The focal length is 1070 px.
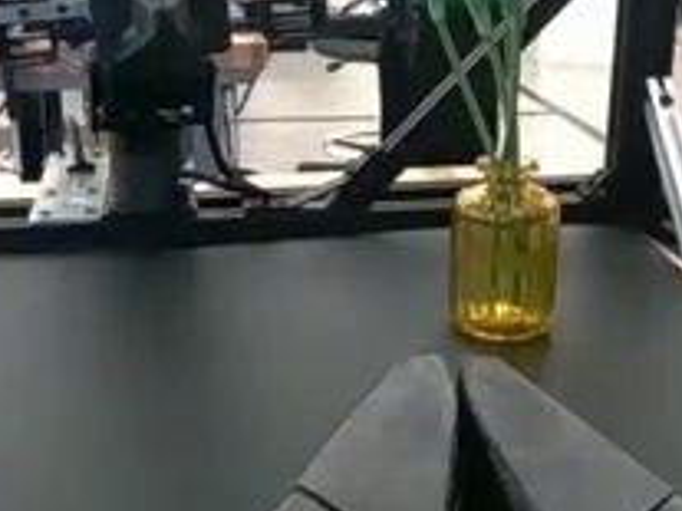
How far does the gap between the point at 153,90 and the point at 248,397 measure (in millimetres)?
261

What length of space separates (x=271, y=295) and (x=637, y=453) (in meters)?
0.262

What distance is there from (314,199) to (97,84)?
0.585ft

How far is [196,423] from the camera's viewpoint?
1.693 feet

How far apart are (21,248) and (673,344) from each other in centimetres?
43.9

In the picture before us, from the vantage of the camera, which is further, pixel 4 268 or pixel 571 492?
pixel 4 268

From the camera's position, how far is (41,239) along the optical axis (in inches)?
29.43

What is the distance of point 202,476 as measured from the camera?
474mm

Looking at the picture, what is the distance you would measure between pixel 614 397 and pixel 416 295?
16.4 centimetres

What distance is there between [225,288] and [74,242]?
0.137 m

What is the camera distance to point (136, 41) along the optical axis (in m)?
0.537

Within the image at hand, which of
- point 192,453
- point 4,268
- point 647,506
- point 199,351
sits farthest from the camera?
point 4,268

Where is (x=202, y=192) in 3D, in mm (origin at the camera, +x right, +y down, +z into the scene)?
(-104, -48, 809)

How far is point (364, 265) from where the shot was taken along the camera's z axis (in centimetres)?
71.8

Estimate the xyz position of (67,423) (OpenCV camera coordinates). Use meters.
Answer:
(-0.131, 0.080, 0.517)

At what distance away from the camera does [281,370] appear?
56.9cm

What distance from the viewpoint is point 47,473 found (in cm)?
47.5

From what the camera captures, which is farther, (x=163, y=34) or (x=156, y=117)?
(x=156, y=117)

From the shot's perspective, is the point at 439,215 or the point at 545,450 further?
the point at 439,215

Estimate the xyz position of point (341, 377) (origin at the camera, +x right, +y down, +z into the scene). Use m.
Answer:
(0.000, 0.064, 0.564)

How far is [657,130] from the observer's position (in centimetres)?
76.8

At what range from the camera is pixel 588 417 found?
520mm

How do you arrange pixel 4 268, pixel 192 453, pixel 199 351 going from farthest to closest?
1. pixel 4 268
2. pixel 199 351
3. pixel 192 453
